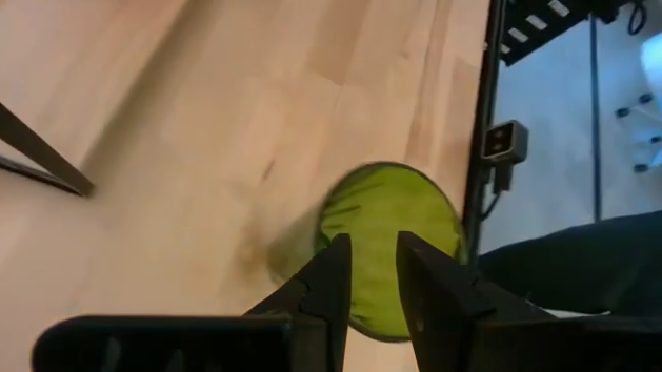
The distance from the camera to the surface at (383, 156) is 378 millimetres.
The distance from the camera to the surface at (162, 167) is 280 millimetres.
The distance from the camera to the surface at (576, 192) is 1747 millimetres.
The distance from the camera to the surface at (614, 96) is 2161 millimetres.
